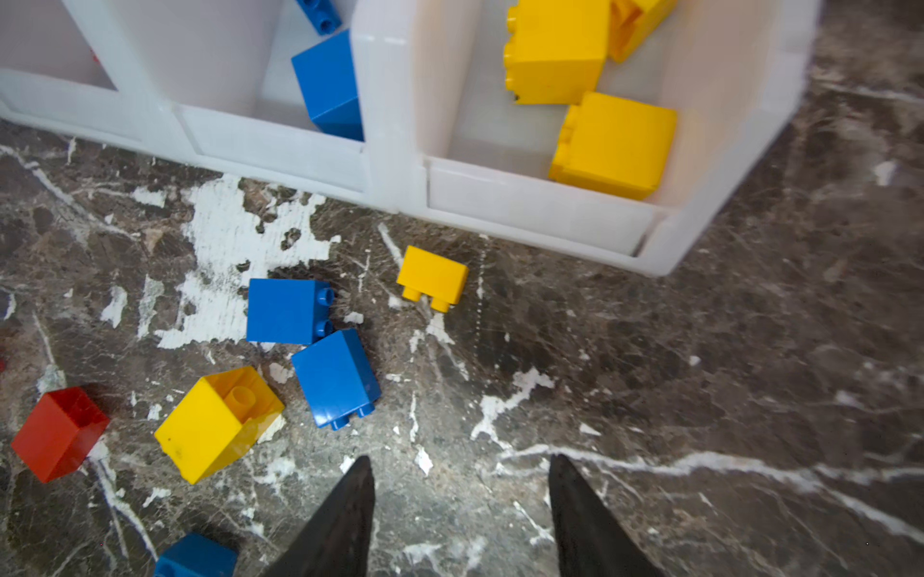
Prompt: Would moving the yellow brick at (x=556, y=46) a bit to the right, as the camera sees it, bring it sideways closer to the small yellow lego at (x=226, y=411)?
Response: no

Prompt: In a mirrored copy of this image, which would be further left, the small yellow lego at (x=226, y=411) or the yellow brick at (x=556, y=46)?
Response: the yellow brick

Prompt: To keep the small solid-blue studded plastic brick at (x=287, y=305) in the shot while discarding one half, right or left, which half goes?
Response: right

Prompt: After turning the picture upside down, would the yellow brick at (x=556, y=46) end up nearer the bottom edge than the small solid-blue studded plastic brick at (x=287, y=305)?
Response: yes

